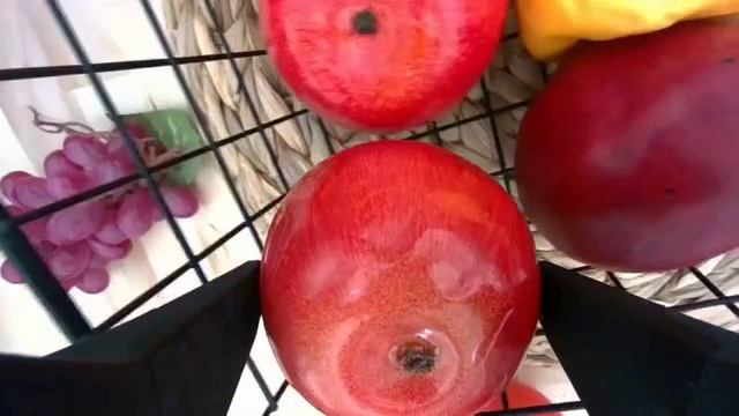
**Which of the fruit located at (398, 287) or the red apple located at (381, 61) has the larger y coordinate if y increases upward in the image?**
the red apple

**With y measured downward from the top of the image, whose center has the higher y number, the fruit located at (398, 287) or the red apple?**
the fruit

